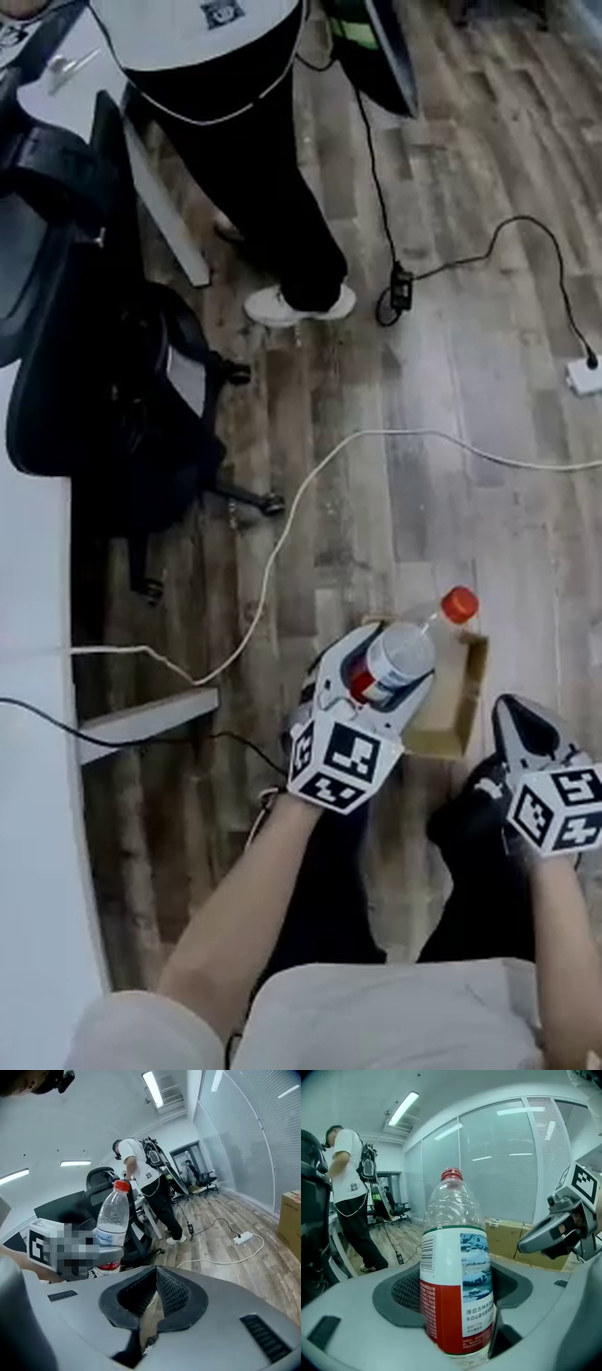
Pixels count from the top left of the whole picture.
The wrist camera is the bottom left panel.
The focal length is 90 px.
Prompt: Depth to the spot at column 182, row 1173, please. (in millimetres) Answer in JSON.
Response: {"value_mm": 2675}

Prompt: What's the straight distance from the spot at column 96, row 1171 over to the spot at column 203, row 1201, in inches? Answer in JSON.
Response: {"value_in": 88.0}

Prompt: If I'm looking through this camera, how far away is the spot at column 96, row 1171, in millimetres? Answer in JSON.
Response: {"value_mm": 554}

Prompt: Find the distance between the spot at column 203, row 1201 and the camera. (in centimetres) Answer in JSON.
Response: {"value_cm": 197.5}

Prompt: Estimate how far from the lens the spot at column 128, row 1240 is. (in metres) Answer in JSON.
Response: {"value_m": 0.765}

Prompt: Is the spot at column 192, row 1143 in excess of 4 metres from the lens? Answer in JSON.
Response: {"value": false}

